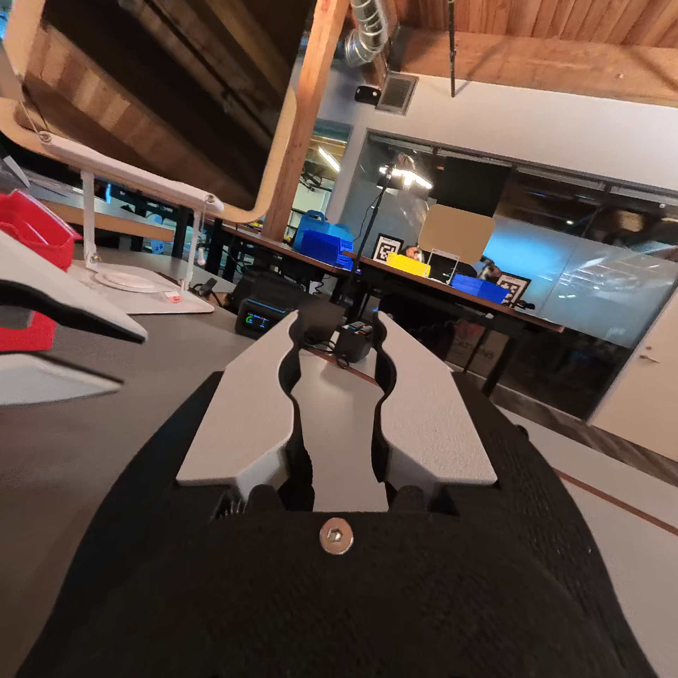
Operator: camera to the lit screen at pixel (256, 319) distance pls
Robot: 0.41 metres
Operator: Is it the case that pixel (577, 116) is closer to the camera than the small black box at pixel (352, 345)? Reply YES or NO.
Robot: NO
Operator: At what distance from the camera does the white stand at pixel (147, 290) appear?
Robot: 0.43 metres
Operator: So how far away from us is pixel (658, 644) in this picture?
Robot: 0.18 metres
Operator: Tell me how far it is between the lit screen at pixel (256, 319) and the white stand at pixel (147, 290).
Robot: 0.18 metres
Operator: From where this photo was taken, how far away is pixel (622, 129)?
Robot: 2.76 metres
